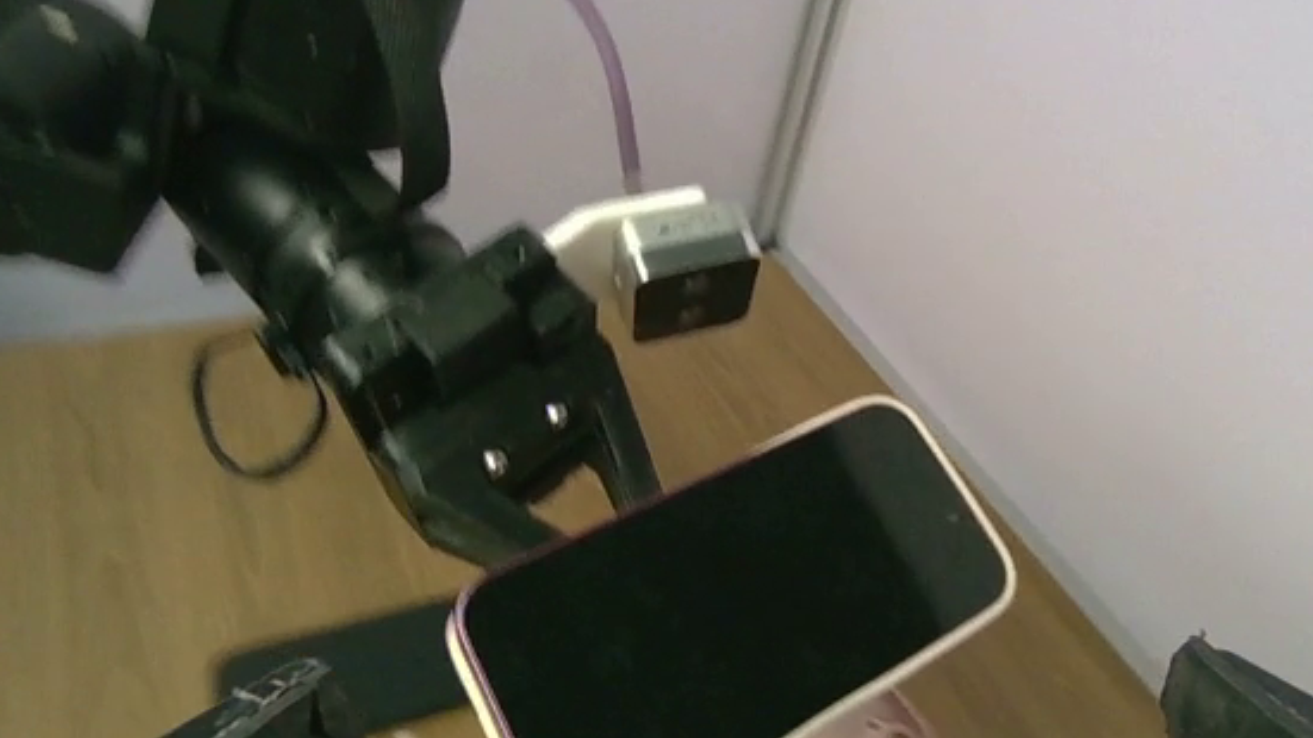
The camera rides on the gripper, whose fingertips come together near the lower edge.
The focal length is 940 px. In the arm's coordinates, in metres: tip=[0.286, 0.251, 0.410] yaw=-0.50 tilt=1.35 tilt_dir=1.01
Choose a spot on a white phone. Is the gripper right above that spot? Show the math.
White phone: at (651, 653)
Going straight down, the gripper lands: below the image
Offset right in the image ≈ 0.001 m
Offset up in the image ≈ 0.085 m
Image right, in the arm's axes = (cos(yaw), sin(yaw)) = (cos(-0.50), sin(-0.50)) = (0.878, -0.479)
Image up, in the arm's axes = (-sin(yaw), cos(yaw)) = (0.479, 0.878)
Move = offset right · image right + offset up · image up = 0.001 · (0.878, -0.479) + 0.085 · (0.479, 0.878) = (0.042, 0.074) m
Goal = tip + move = (0.286, 0.251) + (0.042, 0.074) = (0.328, 0.325) m
Length of the move = √(0.042² + 0.074²) = 0.085 m
Lined up (within 0.02 m)? 0.085 ≥ 0.02, so no
